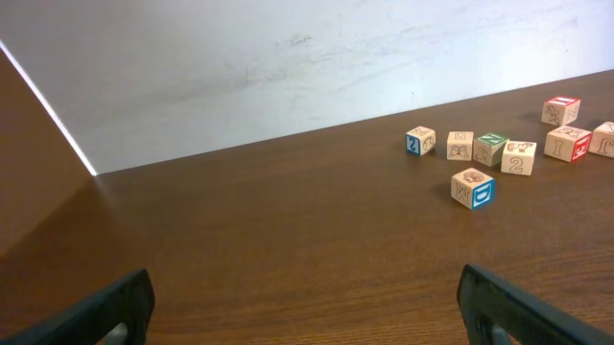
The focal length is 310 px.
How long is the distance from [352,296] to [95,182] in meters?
0.63

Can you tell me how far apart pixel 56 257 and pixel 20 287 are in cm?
5.3

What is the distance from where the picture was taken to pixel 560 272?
0.26m

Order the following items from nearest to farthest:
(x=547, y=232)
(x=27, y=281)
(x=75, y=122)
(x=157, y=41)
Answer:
(x=547, y=232) < (x=27, y=281) < (x=157, y=41) < (x=75, y=122)

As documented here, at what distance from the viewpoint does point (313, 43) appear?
1.772 ft

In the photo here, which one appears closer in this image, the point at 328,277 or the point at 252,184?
the point at 328,277

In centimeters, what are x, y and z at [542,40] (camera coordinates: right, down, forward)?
(40.3, -22.8, 52.9)

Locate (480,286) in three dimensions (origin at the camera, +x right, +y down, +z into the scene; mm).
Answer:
(46, 30, 83)

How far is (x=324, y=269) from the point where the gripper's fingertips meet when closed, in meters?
0.23

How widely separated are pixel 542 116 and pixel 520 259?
0.29m

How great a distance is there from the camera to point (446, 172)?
408 millimetres

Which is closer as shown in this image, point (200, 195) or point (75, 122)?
point (200, 195)

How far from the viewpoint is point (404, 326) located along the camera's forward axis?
24.8 centimetres

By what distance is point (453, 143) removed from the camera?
41.2 cm

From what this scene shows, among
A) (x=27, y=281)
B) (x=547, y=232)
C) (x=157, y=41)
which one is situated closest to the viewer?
(x=547, y=232)

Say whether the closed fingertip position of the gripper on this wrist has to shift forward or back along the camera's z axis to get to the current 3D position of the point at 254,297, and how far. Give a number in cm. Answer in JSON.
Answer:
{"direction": "forward", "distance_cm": 21.1}

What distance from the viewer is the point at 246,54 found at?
55.1 centimetres

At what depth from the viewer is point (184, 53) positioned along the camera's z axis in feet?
1.81

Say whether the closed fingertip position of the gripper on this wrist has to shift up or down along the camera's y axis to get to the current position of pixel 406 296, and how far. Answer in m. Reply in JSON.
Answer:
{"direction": "down", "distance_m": 0.074}

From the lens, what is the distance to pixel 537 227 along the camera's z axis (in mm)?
299

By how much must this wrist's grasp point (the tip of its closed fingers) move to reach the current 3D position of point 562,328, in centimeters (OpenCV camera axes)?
(5.1, -0.3, -3.5)

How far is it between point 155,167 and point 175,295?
39.4 centimetres

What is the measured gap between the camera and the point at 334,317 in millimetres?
268

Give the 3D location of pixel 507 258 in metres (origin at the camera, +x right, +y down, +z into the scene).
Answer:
(0.180, 0.077, 0.278)

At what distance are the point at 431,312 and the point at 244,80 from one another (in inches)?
19.09

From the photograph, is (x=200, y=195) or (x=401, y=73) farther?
(x=401, y=73)

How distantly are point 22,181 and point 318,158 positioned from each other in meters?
0.52
